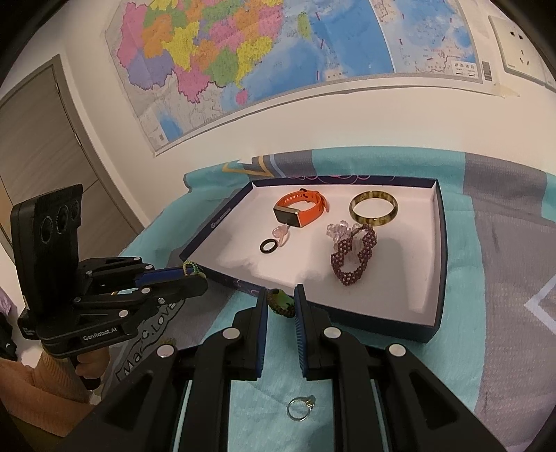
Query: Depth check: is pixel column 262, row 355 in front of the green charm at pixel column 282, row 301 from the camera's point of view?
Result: yes
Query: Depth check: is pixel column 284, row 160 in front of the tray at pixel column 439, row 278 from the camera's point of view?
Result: no
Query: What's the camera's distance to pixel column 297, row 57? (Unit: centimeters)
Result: 23.9 centimeters
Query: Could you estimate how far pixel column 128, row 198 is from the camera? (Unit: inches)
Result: 45.6 inches
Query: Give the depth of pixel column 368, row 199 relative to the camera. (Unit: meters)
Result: 0.262 meters
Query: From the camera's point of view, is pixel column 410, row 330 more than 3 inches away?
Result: yes
